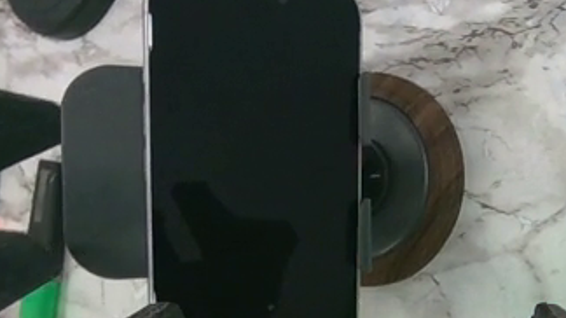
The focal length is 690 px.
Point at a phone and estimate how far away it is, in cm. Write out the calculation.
Pixel: (254, 56)
Endpoints: (149, 195), (358, 195)
Apparent size = 358 - 149 = 209 px
True size ≈ 6.9 cm
Depth = focal length · true size / apparent size = 690 · 6.9 / 209 = 22.8 cm
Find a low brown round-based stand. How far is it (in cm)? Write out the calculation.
Pixel: (413, 158)
Endpoints: (412, 275), (415, 85)
Apparent size = √((415 - 412)² + (275 - 85)²) = 190 px
True size ≈ 8.0 cm
Depth = focal length · true size / apparent size = 690 · 8.0 / 190 = 29.1 cm
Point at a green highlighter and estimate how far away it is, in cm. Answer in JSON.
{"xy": [48, 219], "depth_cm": 41.5}
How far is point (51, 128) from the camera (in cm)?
22.7
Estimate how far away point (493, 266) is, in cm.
27.7
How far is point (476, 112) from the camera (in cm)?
28.1
